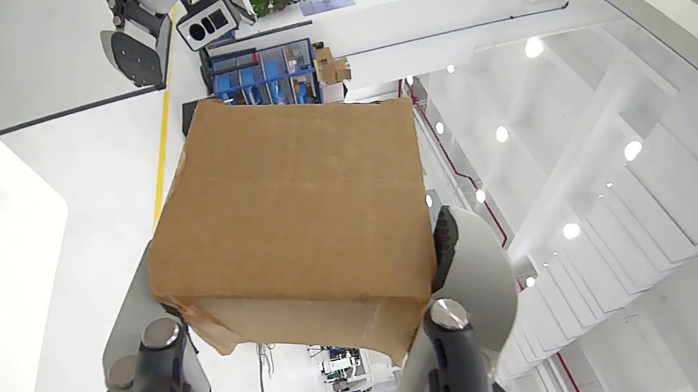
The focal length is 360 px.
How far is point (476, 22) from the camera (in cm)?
432.2
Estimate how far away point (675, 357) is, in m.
3.452
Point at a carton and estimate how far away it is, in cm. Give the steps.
Location: (290, 205)
Edges: (156, 230), (431, 230)
Apparent size = 431 - 156 = 275 px
Real size ≈ 8.0 cm
Depth = focal length * real size / apparent size = 360 * 8.0 / 275 = 10.5 cm
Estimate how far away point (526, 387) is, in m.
5.694
